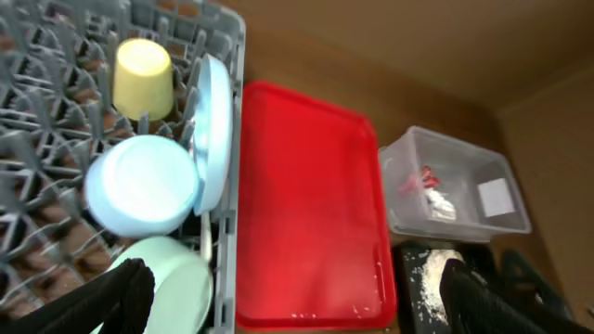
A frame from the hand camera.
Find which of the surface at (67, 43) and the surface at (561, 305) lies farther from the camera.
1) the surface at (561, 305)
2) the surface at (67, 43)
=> 2
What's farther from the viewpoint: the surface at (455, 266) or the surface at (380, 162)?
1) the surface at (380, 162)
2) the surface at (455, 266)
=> 1
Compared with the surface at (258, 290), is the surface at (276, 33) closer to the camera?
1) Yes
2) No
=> 2
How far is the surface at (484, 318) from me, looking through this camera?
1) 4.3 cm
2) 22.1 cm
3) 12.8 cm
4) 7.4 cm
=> 4
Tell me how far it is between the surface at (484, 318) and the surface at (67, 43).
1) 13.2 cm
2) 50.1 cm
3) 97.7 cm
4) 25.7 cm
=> 2
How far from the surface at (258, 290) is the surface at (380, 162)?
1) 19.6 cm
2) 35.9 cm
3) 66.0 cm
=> 2
